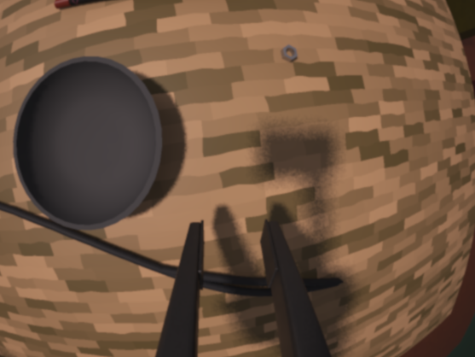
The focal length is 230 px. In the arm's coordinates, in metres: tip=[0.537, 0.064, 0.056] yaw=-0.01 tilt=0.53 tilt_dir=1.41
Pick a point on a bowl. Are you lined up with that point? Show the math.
Bowl: at (87, 143)
Where the gripper would land: (224, 213)
Gap right in the image ≈ -0.084 m
Gap up in the image ≈ 0.044 m
Image right, in the arm's axes = (cos(yaw), sin(yaw)) = (cos(-0.01), sin(-0.01)) = (1.000, -0.010)
Image up, in the arm's axes = (-sin(yaw), cos(yaw)) = (0.010, 1.000)
Move = gap right × image right + gap up × image up = -0.084 × (1.000, -0.010) + 0.044 × (0.010, 1.000) = (-0.084, 0.045) m
Goal = tip + move = (0.537, 0.064) + (-0.084, 0.045) = (0.453, 0.109) m
Length of the move = √((-0.084)² + 0.045²) = 0.095 m
Lined up (within 0.02 m)? 0.095 ≥ 0.02, so no
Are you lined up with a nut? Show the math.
Nut: at (291, 50)
Where the gripper would land: (224, 213)
Gap right in the image ≈ 0.045 m
Gap up in the image ≈ 0.106 m
Image right, in the arm's axes = (cos(yaw), sin(yaw)) = (cos(-0.01), sin(-0.01)) = (1.000, -0.010)
Image up, in the arm's axes = (-sin(yaw), cos(yaw)) = (0.010, 1.000)
Move = gap right × image right + gap up × image up = 0.045 × (1.000, -0.010) + 0.106 × (0.010, 1.000) = (0.046, 0.106) m
Goal = tip + move = (0.537, 0.064) + (0.046, 0.106) = (0.583, 0.170) m
Length of the move = √(0.046² + 0.106²) = 0.116 m
Lined up (within 0.02 m)? 0.116 ≥ 0.02, so no
